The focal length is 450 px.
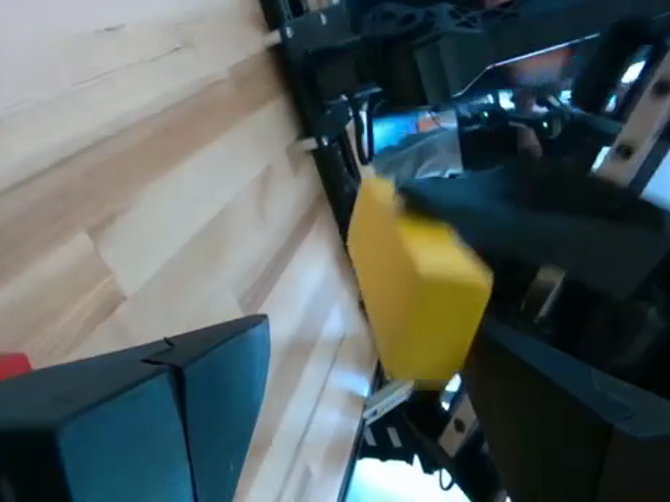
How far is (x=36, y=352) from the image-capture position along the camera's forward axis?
0.200 m

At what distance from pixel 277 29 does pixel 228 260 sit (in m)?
0.242

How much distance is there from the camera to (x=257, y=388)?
0.309 feet

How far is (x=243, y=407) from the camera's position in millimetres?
85

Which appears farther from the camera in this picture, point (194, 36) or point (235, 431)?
point (194, 36)

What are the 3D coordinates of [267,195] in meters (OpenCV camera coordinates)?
(-0.060, -0.049, 0.400)

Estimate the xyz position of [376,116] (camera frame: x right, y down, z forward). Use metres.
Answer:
(0.044, -0.144, 0.488)

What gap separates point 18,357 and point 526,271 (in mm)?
210

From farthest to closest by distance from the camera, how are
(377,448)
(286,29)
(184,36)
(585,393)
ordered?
1. (377,448)
2. (286,29)
3. (184,36)
4. (585,393)

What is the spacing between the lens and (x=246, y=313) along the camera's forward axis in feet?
1.152

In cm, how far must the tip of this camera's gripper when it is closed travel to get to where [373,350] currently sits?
51.2

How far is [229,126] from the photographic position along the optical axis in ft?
1.181

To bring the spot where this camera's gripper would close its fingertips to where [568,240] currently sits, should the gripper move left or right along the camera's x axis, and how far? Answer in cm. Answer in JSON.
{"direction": "right", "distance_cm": 5.7}

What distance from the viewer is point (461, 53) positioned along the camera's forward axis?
0.400m

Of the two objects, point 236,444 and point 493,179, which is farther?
point 493,179

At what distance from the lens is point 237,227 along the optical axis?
0.354 meters

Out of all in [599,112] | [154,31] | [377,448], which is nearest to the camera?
[599,112]

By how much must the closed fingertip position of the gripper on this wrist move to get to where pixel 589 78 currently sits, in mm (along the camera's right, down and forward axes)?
(83, -81, 51)

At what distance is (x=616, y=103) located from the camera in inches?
6.35

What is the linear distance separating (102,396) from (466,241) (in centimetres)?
9.1

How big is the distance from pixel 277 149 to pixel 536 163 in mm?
301

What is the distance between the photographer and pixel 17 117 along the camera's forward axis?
0.203m

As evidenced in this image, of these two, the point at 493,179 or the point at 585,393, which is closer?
the point at 585,393

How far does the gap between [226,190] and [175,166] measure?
0.181 ft

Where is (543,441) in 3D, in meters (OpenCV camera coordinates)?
(0.033, 0.030, 0.072)

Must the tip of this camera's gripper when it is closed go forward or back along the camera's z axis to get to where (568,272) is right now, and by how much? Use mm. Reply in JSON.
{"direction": "forward", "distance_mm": 21}

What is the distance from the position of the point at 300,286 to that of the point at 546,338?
294 mm
